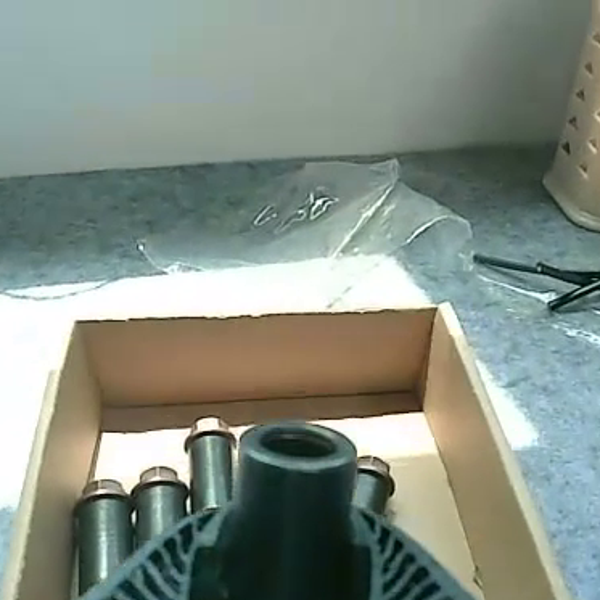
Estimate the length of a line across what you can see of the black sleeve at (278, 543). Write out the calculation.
Real size ≈ 2.1 cm
Opposite edges: (217, 538), (350, 550)
Size in the image = √((350 - 217)² + (550 - 538)²) = 134 px
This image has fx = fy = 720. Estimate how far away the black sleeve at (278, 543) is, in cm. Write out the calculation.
Distance = focal length × real size / size in the image = 720 × 2.1 / 134 = 11.3 cm
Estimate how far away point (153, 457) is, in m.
0.29
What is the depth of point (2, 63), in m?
0.40
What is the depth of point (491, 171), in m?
0.49
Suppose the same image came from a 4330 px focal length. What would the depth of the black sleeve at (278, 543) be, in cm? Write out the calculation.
Distance = focal length × real size / size in the image = 4330 × 2.1 / 134 = 67.9 cm
